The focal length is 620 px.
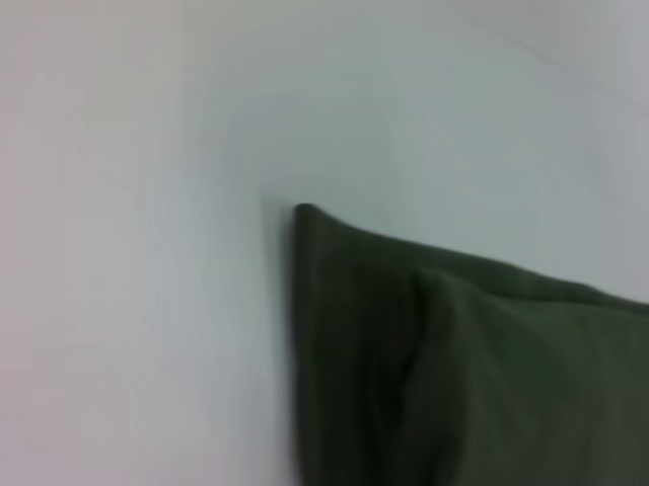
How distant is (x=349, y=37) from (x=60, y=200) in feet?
0.599

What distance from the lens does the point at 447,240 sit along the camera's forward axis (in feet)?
1.018

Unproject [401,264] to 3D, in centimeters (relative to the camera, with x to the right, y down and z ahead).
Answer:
(3.7, 0.8, 27.2)

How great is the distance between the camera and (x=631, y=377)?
1.119ft

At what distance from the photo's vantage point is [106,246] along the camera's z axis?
207mm

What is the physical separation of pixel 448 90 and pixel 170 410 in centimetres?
24.8

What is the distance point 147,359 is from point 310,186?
0.351 feet

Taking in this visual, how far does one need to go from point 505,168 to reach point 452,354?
17.3 cm

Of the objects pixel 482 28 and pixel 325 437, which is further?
pixel 482 28

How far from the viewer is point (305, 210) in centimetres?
25.5

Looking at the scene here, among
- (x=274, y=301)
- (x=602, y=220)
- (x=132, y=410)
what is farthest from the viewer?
(x=602, y=220)

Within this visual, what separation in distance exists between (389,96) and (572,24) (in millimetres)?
252

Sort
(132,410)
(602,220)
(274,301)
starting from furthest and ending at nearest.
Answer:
(602,220)
(274,301)
(132,410)

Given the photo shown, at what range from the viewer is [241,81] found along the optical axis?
0.270m

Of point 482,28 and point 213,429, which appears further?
point 482,28

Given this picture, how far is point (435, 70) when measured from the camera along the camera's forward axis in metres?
0.360

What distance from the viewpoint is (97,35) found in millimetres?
236

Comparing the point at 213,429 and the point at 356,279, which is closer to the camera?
the point at 213,429

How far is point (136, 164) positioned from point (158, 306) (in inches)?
2.11

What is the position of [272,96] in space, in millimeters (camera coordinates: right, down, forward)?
(-20, -67, 277)

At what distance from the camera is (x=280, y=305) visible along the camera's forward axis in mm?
239

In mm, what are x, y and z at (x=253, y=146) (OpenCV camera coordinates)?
(-27, -42, 260)

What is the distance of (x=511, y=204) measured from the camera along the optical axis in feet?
1.162
